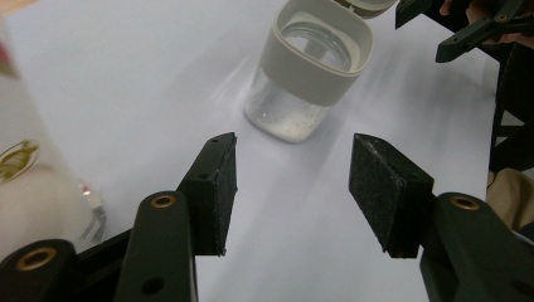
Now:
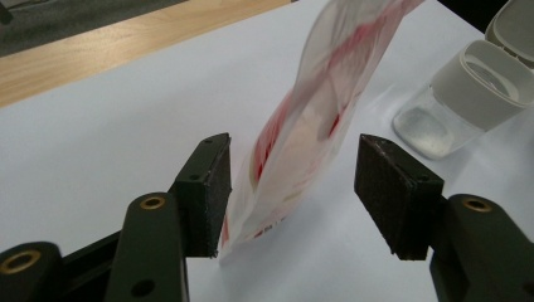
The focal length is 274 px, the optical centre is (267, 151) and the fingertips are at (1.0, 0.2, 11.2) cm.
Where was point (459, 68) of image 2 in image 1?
[278, 44]
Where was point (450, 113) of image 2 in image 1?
[290, 95]
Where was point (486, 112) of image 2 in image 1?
[323, 87]
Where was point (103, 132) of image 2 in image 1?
out of view
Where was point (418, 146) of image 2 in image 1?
[275, 132]
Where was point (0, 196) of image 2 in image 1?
out of view
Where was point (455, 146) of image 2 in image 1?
[310, 126]
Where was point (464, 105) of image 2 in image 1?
[295, 83]
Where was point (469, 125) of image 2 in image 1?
[311, 104]
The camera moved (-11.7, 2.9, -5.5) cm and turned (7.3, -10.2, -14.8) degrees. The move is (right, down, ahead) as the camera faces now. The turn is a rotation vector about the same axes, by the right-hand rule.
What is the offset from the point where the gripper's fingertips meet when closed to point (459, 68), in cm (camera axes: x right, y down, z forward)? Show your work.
In image 1: (278, 44)
Lens distortion: small
Without the rotation = (278, 44) rotated by (-7.3, 10.2, 14.8) degrees = (348, 92)
Parallax in x = 348 - 459 = -111 px
Pixels from centre = 348 - 267 = 81 px
Depth = (focal length * move right - pixels from centre * move ahead) / parallax = (274 * (-11.7) - 81 * (-5.5)) / (-111) = (-3205.8 - (-445.5)) / (-111) = -2760.3 / (-111) = 24.9 cm
Right of the camera ~ 17.6 cm
Down from the camera ~ -7.6 cm
Offset = (right, down, depth) - fingertips = (17.6, -7.6, 24.9) - (1.0, 0.2, 11.2) = (16.6, -7.8, 13.7) cm
If I closed now, would that point be between the fingertips? no
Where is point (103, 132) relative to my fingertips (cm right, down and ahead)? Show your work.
In image 1: out of view, so can't triangulate
Depth ~ 23.8 cm
Right of the camera = (x - centre x) * depth / focal length = (103 - 267) * 23.8 / 274 = -14.2 cm
Down from the camera = (y - centre y) * depth / focal length = (132 - 151) * 23.8 / 274 = -1.7 cm
Offset = (right, down, depth) - fingertips = (-14.2, -1.7, 23.8) - (1.0, 0.2, 11.2) = (-15.2, -1.9, 12.6) cm
If I closed now, would that point be between the fingertips? no
